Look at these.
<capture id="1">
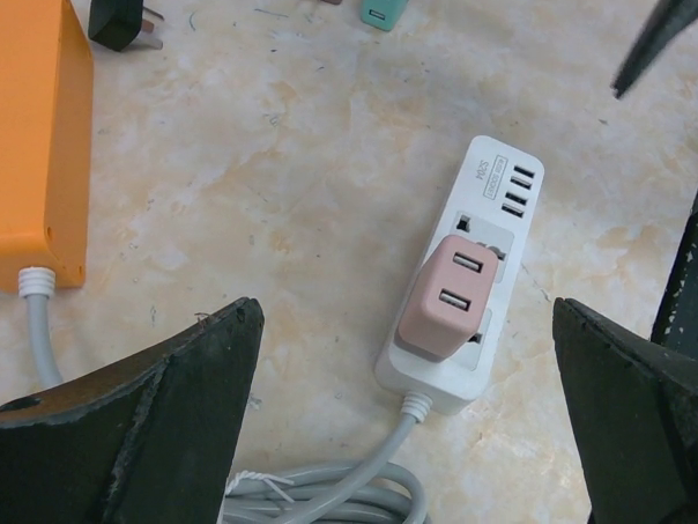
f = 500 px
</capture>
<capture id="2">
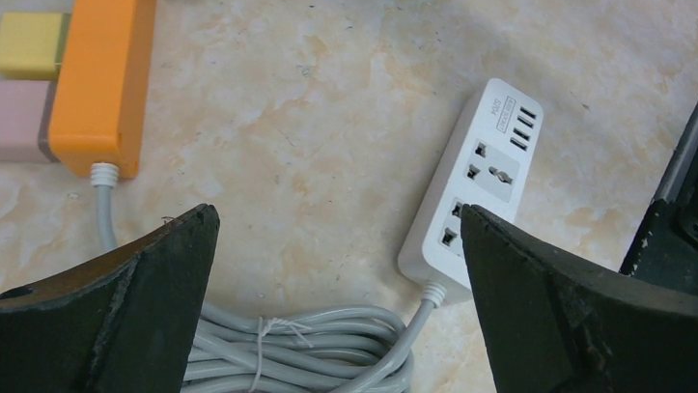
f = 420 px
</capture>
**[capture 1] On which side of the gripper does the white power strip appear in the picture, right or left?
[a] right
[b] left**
[a] right

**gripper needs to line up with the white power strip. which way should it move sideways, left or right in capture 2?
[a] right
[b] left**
[a] right

